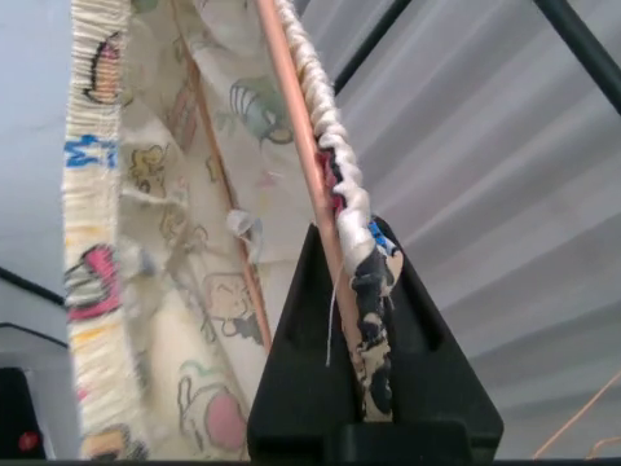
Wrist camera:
Question: Which of the surface at (326,42) or the surface at (523,165) is the shorter distance from the camera?
Answer: the surface at (523,165)

Question: What is the depth value of the surface at (58,263), in metres?
Answer: around 1.156m

Question: Let me know the depth of the surface at (533,434). (Unit: metres)
Answer: around 1.229m

